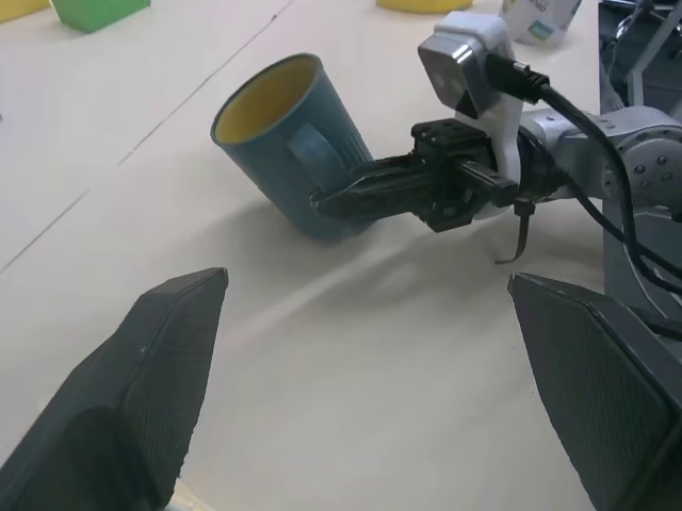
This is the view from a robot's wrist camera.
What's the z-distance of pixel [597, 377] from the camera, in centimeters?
6.9 cm, roughly.
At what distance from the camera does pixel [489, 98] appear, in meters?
I'd estimate 0.231 m.
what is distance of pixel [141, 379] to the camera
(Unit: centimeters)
About 6.1 cm.
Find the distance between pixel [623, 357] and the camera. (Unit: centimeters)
6.4 cm, roughly.
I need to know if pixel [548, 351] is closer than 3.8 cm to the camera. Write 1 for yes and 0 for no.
0
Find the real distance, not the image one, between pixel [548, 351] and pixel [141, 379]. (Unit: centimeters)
Around 7.6 cm.
